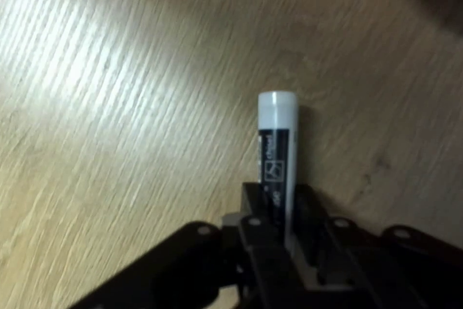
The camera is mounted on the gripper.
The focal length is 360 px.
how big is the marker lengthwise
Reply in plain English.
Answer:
I'd say 60 mm.
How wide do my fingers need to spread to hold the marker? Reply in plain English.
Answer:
Something like 17 mm.
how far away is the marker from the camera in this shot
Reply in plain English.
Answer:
Looks like 159 mm.
